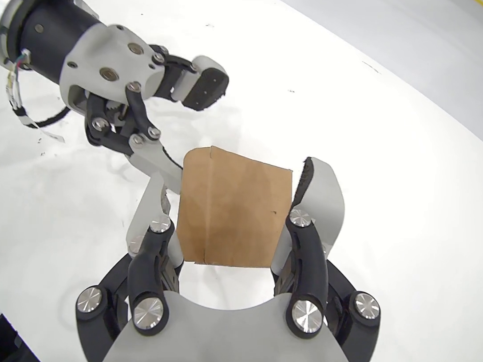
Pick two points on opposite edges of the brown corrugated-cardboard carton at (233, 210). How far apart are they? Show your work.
Physical size: about 7.9 cm
Opposite edges: (228, 265), (240, 156)
Size in pixels = sqrt((240 - 228)^2 + (265 - 156)^2) = 110 px
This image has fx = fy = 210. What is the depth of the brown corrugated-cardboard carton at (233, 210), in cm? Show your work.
Depth = focal length * physical size / size in pixels = 210 * 7.9 / 110 = 15.1 cm
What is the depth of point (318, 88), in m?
0.319
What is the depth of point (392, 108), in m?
0.315
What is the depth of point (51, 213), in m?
0.249
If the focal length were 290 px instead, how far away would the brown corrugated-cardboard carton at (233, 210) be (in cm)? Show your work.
Depth = focal length * physical size / size in pixels = 290 * 7.9 / 110 = 20.8 cm
